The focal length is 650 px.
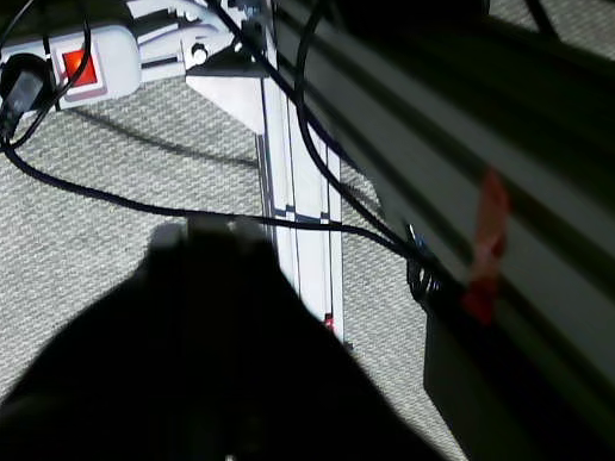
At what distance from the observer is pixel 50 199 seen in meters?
0.594

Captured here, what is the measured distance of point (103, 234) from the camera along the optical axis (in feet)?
2.049

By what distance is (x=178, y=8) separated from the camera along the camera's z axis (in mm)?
489

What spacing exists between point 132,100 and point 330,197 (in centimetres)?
20.7

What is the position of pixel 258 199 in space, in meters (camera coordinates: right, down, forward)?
(-0.053, -0.031, 0.663)

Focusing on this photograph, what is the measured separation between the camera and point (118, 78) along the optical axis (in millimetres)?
498

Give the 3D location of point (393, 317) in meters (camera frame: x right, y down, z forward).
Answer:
(0.094, 0.101, 0.762)

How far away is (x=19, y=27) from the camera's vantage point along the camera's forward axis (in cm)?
47.3

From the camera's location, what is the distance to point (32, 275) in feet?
2.045

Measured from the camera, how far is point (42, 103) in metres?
0.488

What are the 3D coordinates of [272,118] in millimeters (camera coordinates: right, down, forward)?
(-34, -99, 589)

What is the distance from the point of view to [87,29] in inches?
18.76

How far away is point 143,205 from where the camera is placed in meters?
0.625
